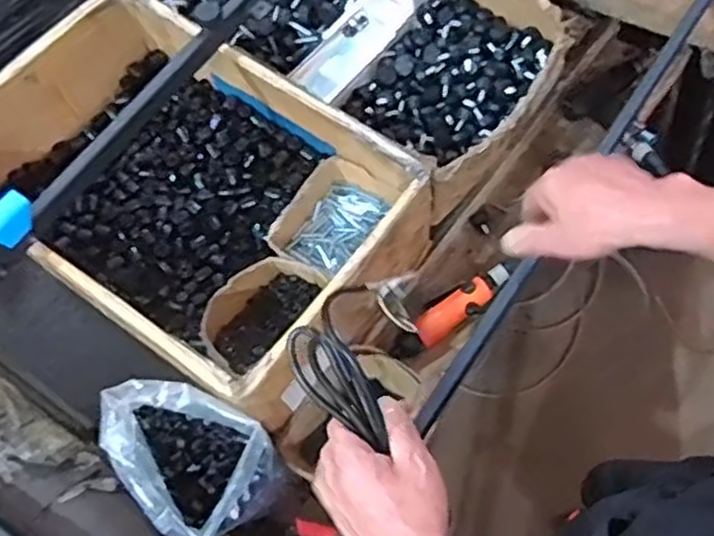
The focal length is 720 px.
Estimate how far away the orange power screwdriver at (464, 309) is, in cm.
96.5
